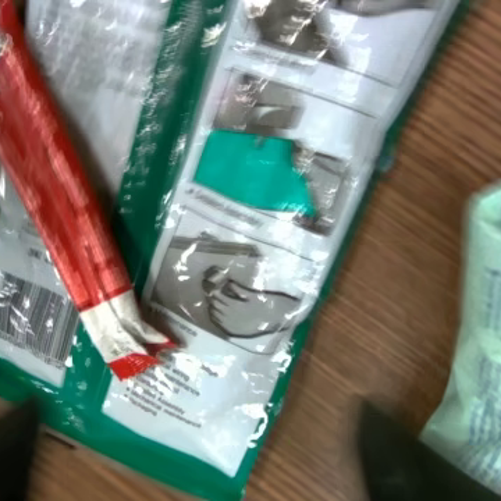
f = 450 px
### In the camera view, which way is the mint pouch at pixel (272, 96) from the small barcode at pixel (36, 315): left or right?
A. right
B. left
A

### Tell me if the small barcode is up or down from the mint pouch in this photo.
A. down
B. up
A

